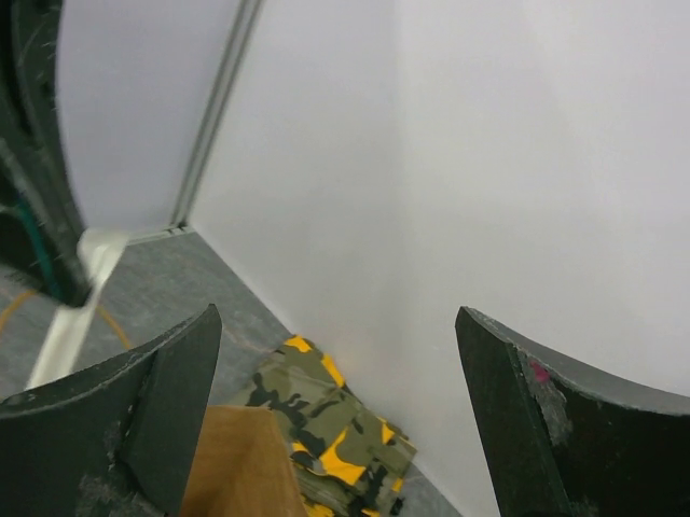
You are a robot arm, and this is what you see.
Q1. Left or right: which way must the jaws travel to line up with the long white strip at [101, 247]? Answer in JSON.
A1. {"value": "left"}

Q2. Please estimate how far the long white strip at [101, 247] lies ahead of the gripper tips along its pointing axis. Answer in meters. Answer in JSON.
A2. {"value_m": 0.028}

